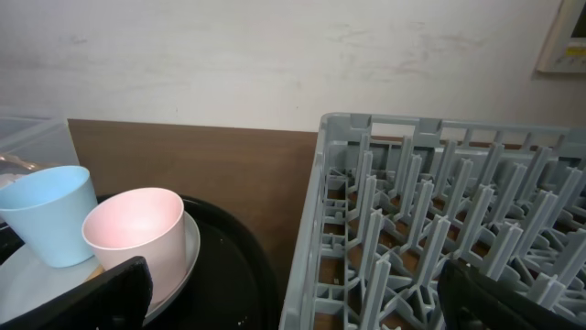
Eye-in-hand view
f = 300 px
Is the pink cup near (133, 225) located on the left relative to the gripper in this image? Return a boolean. True
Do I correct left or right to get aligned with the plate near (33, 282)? Left
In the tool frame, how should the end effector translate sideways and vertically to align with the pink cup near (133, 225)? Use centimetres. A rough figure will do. 15 centimetres left; 10 centimetres down
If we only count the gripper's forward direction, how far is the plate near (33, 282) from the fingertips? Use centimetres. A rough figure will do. 14 centimetres
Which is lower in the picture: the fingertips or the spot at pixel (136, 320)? The spot at pixel (136, 320)
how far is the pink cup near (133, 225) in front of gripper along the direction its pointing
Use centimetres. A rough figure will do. 15 centimetres
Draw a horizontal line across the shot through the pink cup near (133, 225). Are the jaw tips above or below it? Below
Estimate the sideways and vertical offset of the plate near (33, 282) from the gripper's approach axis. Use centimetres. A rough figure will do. 25 centimetres left; 15 centimetres down
